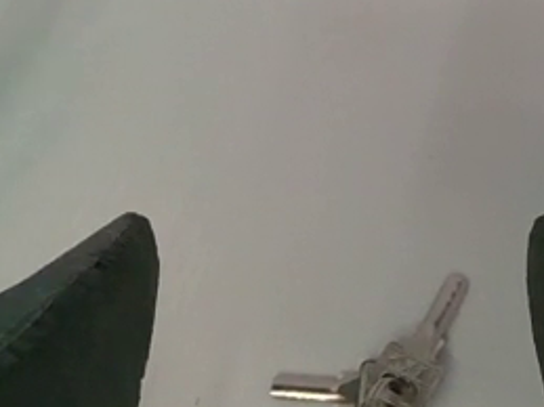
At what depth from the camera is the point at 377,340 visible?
0.258 m

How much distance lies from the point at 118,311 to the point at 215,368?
0.144m

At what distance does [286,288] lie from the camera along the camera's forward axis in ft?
0.893

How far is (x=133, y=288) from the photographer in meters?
0.136

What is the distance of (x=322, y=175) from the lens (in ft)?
0.933

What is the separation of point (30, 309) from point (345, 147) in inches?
7.46

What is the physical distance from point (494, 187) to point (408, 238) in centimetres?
3.0

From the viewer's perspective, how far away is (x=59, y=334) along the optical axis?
0.343ft

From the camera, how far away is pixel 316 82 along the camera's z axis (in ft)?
0.984

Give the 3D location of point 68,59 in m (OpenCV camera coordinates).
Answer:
(-0.074, -0.053, 0.336)

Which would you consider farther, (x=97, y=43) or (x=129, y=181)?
(x=97, y=43)

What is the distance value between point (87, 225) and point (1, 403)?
0.218 metres

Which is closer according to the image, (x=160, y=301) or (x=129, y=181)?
(x=160, y=301)

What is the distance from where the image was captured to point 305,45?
1.007ft

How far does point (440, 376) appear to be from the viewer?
0.247 m

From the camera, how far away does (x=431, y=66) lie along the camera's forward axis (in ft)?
0.950

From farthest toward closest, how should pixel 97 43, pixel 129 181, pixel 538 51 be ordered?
pixel 97 43 > pixel 129 181 > pixel 538 51

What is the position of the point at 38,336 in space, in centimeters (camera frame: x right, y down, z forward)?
(-2.4, 1.4, 9.9)

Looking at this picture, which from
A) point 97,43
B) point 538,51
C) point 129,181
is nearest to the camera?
point 538,51

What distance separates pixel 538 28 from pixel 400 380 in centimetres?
12.2

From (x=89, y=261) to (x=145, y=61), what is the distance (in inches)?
8.27

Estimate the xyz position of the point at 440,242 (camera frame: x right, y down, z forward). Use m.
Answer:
(0.050, 0.011, 0.264)

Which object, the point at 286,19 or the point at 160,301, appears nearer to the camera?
the point at 160,301
